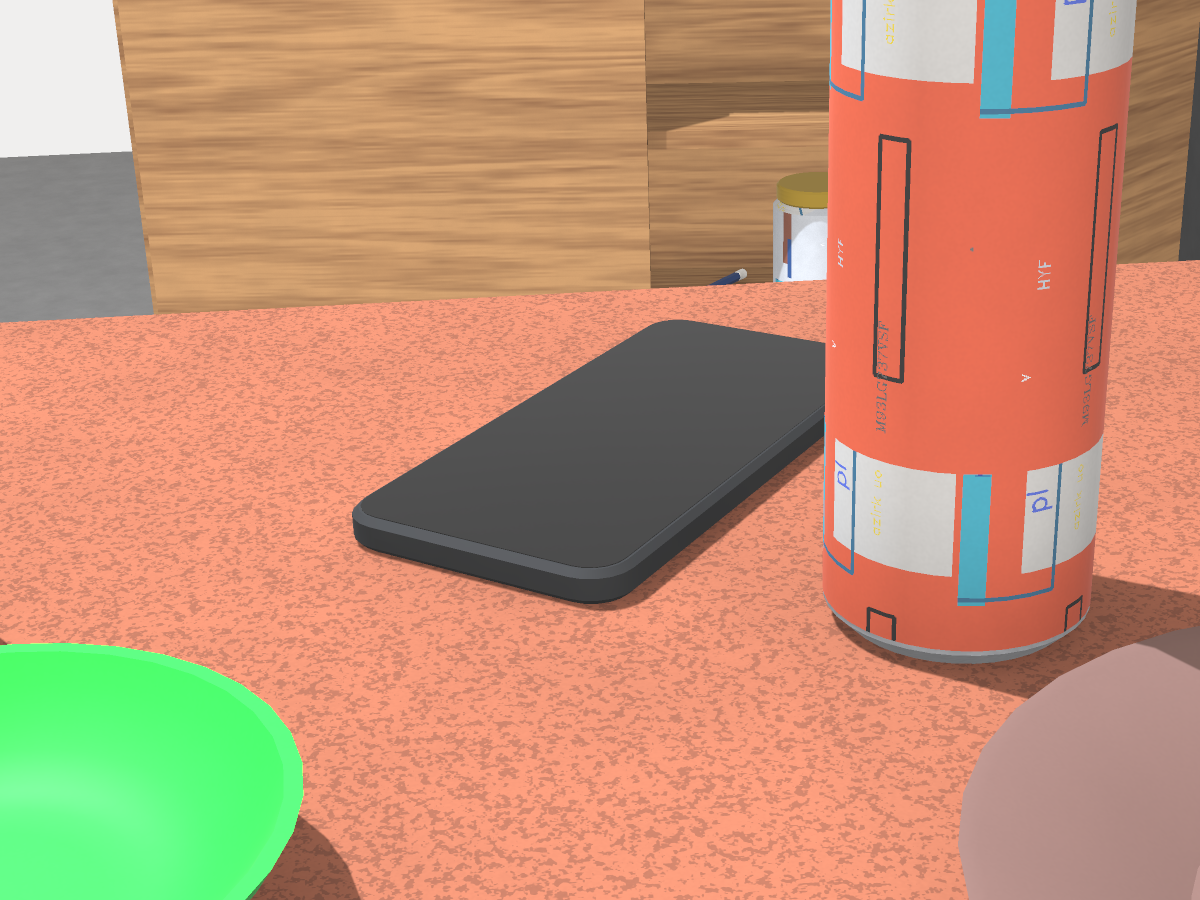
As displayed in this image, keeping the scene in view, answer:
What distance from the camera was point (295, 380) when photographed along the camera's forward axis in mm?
518

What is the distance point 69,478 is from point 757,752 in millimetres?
204

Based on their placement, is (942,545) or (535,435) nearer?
(942,545)

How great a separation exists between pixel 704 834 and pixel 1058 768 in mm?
59

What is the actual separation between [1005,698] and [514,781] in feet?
0.305

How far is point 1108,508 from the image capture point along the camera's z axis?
427 millimetres

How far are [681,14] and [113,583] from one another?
143.0cm

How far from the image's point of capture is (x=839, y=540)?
369 mm

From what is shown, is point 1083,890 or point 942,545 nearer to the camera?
point 1083,890

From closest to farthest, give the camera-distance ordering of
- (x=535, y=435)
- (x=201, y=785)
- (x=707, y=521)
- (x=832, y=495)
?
(x=201, y=785) → (x=832, y=495) → (x=707, y=521) → (x=535, y=435)

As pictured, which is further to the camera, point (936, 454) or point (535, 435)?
point (535, 435)

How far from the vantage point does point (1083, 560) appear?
1.195ft

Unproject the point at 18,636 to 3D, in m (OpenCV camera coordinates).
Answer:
(-0.118, 0.038, 0.389)

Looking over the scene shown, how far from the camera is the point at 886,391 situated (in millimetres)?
347

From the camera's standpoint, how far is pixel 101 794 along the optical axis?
1.064 ft

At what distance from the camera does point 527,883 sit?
0.306 m

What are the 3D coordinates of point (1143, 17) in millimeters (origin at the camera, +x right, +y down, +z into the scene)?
(422, -336, 1482)

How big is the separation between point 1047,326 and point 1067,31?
0.052 m

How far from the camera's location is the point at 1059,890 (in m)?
0.279

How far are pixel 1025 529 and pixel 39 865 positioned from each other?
7.16 inches

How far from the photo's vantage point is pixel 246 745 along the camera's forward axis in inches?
12.36

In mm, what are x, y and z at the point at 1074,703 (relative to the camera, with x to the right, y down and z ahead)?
(80, 43, 321)

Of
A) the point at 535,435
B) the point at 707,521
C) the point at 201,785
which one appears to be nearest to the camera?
the point at 201,785
